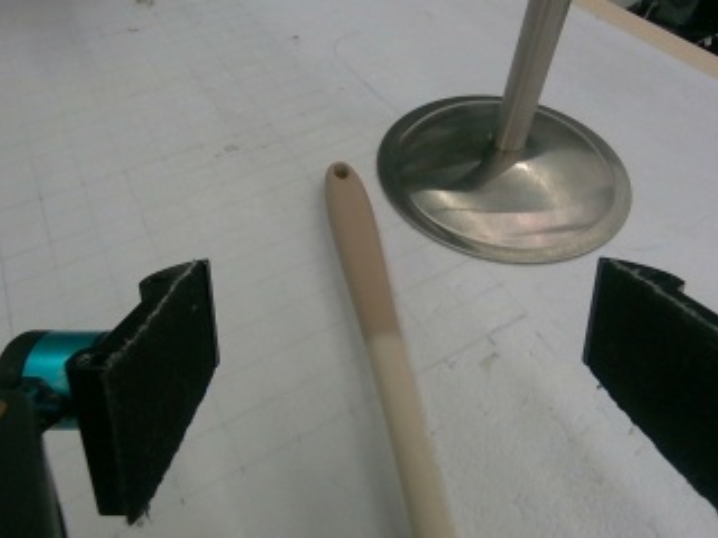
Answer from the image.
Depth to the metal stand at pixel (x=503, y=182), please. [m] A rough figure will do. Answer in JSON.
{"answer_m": 0.28}
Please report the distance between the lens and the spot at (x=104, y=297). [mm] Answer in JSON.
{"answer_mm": 233}
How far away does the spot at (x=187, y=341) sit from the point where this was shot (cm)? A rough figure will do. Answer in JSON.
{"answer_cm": 8}
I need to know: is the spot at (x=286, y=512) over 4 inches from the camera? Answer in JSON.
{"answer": true}
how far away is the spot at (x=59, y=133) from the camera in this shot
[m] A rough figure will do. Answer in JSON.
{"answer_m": 0.31}
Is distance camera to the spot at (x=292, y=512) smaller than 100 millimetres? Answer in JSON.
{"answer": false}
